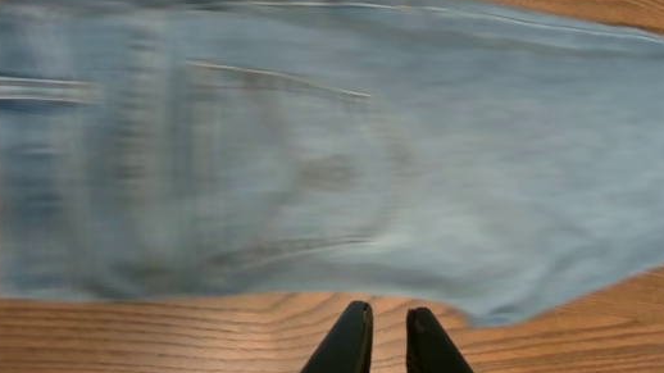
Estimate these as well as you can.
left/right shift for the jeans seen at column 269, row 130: 8.8 centimetres to the left
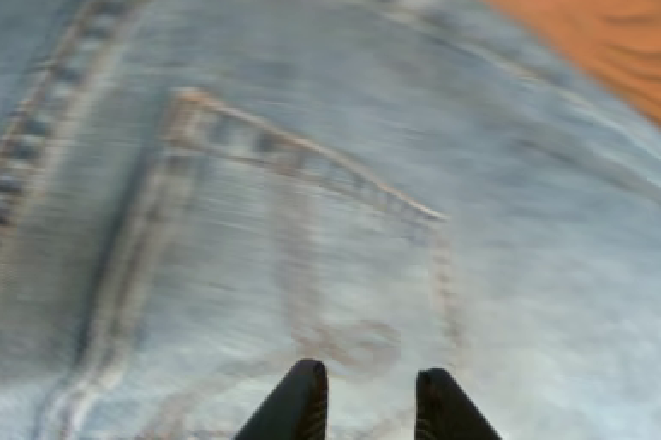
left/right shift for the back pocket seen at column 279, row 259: 3.5 centimetres to the left
